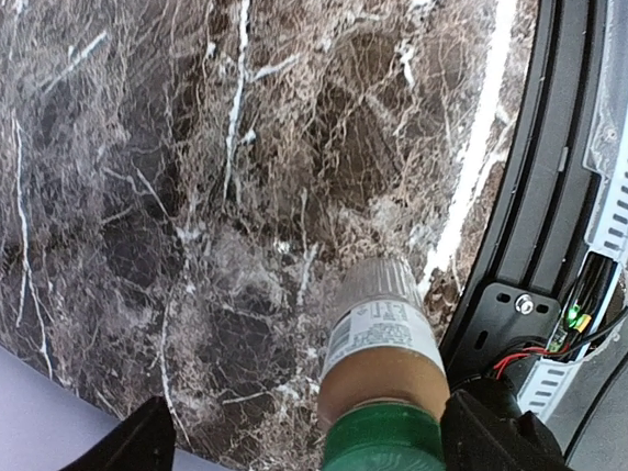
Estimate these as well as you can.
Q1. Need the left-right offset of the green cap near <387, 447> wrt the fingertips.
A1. 0.022 m right

